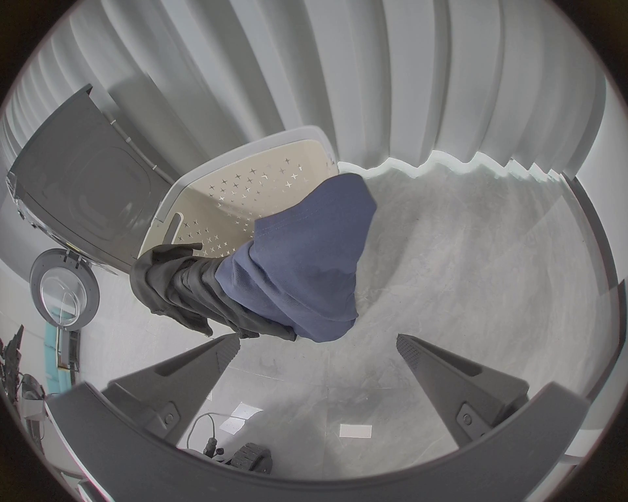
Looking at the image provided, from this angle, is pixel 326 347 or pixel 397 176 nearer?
pixel 326 347

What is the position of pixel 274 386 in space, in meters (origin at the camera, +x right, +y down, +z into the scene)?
(-0.115, 0.387, 0.391)

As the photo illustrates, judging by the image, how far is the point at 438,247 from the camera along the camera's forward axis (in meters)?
0.46

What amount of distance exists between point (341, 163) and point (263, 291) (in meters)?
0.70

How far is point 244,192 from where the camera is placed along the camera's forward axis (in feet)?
1.27

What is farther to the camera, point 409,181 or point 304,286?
point 409,181

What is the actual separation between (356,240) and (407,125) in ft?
2.08

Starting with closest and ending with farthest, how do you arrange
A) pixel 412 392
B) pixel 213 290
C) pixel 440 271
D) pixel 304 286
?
pixel 304 286, pixel 213 290, pixel 412 392, pixel 440 271

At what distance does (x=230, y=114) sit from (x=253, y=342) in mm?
812

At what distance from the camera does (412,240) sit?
1.603 feet

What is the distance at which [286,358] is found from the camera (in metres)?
0.42

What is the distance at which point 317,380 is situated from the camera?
37.7cm

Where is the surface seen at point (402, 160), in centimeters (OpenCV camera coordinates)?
(37.0, -38.3, 61.8)

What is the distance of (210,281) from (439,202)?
2.334 ft

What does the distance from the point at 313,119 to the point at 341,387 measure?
2.654 ft

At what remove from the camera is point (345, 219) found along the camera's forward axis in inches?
5.10

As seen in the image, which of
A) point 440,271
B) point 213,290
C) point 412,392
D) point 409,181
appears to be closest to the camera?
point 213,290

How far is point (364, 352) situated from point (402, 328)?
115mm

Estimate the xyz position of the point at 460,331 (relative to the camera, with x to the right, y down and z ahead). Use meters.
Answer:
(0.384, 0.215, 0.334)

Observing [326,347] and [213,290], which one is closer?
[213,290]

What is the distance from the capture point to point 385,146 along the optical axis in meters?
0.59

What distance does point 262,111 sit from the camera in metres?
0.47

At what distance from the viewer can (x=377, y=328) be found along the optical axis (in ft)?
1.32
